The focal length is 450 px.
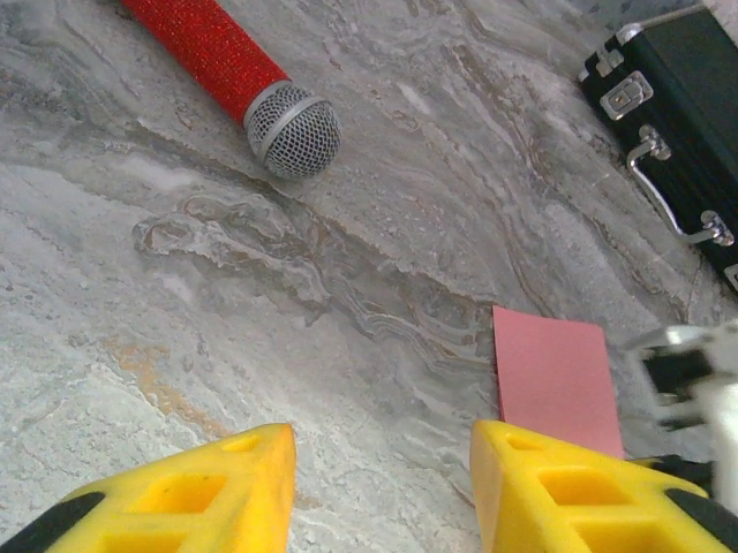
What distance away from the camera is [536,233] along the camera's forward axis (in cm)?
34.8

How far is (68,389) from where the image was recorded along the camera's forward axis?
191mm

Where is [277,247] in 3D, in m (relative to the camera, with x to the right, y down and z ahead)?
(-0.055, -0.017, 0.254)

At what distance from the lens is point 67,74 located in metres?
0.238

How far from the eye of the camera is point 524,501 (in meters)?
0.061

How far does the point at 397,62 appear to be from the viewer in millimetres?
349

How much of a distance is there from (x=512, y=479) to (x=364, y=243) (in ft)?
0.721

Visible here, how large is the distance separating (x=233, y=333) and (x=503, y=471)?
0.182m

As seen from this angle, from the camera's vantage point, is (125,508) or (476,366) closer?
(125,508)

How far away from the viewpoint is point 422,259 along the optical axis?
11.54 inches

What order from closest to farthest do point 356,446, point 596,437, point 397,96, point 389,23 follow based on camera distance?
point 356,446 → point 596,437 → point 397,96 → point 389,23

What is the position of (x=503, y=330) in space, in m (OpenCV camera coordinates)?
(0.086, 0.035, 0.301)

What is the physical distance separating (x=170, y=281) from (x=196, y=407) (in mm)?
63

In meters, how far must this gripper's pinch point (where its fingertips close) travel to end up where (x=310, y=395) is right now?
0.146

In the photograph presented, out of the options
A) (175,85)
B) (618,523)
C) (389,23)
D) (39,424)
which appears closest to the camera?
(618,523)

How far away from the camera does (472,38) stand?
402mm

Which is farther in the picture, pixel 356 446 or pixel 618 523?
pixel 356 446

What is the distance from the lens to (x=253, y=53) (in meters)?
0.243

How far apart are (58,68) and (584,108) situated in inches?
16.84

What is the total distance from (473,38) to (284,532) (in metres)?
0.426

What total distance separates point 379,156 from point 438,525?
228 mm

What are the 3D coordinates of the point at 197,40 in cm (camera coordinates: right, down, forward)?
(-9.3, -12.5, 23.6)

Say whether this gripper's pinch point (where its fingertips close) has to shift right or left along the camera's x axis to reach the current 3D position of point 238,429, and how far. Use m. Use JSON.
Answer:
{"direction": "left", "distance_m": 0.066}

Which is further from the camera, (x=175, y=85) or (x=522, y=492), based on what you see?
(x=175, y=85)

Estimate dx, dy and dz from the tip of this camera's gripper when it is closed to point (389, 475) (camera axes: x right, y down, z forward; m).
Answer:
(0.006, 0.068, 0.142)

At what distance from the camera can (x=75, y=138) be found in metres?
0.228

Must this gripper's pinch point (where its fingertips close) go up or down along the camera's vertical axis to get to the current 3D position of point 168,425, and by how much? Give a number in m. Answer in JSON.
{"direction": "down", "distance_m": 0.032}
